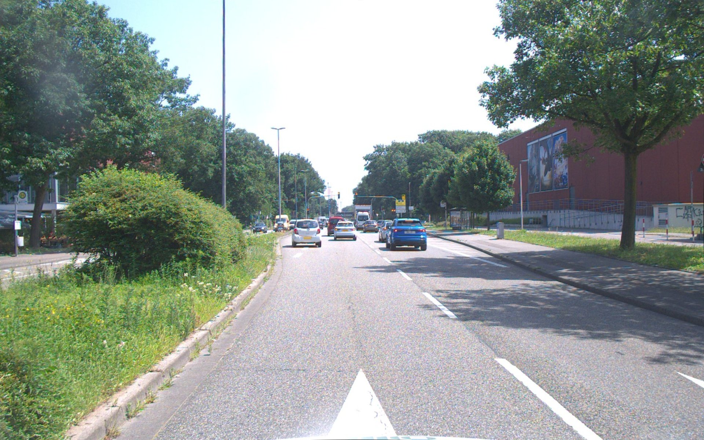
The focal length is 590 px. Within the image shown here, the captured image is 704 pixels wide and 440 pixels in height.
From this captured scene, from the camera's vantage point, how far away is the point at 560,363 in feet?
21.0

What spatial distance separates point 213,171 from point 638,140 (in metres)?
64.7

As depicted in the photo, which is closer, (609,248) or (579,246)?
(609,248)

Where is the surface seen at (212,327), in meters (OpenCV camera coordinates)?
(-1.85, 1.34, 7.50)

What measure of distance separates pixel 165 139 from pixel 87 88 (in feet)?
22.3

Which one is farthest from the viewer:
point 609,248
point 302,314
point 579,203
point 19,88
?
point 579,203

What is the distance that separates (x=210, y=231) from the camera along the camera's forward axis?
36.7 feet

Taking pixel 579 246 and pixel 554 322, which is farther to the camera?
pixel 579 246

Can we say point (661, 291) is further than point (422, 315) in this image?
Yes

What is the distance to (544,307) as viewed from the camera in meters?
10.5

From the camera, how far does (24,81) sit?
22.8 m

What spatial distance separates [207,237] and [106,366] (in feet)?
21.4

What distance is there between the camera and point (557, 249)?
2506cm

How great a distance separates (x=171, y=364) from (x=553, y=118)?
19.8m

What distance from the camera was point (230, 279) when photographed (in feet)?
33.0

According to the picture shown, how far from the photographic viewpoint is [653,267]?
15963 millimetres

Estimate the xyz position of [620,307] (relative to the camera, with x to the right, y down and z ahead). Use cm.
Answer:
(470, 156, 1059)

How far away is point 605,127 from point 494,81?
14.2 feet

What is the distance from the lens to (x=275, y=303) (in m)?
10.7

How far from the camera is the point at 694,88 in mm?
15131

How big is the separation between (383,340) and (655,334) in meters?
3.75

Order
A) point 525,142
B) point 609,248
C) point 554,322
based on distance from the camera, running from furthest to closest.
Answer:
point 525,142, point 609,248, point 554,322

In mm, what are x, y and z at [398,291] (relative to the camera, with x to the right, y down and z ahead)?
(863, 1520, 12534)
